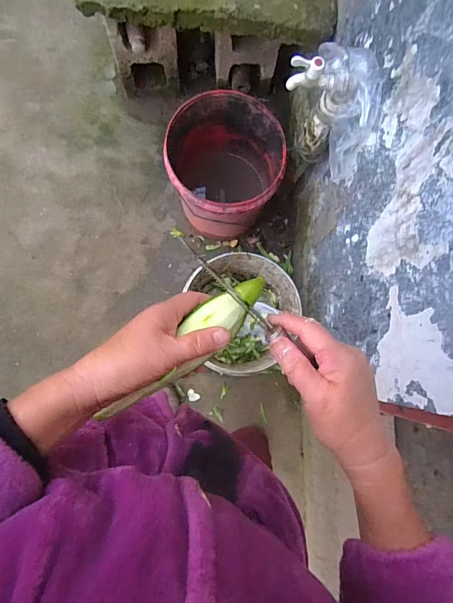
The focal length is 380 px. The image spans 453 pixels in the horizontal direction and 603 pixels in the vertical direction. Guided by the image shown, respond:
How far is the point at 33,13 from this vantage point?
1309 mm

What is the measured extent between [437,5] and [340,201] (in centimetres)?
39.8

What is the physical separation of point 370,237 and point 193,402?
770mm

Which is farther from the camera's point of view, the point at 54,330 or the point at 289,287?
the point at 54,330

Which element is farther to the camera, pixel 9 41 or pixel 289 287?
pixel 9 41

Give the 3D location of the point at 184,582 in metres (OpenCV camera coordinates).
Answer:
(-0.020, 0.135, 0.181)

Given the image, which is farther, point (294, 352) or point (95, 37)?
point (95, 37)

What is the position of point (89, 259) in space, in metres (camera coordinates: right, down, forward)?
(-0.455, -0.141, 1.259)

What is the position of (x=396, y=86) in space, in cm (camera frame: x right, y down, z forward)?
(30.4, -38.5, 67.5)

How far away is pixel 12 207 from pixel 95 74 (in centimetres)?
54.6

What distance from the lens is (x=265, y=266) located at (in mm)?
1009

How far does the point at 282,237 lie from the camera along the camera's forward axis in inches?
51.09

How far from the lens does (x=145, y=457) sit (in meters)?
0.356

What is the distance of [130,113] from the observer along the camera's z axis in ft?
4.302

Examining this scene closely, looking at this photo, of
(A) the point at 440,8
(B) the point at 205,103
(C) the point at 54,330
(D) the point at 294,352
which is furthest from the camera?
(C) the point at 54,330

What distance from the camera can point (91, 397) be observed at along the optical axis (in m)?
0.296

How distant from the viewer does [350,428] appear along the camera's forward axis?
0.292 m

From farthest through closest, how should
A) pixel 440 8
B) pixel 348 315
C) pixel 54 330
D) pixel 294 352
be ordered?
pixel 54 330 > pixel 348 315 > pixel 440 8 > pixel 294 352

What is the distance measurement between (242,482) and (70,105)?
1365mm

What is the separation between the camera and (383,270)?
71.1 centimetres

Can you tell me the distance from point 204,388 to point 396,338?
0.719 m

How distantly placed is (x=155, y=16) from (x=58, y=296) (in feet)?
2.766

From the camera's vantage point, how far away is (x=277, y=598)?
20.9 cm
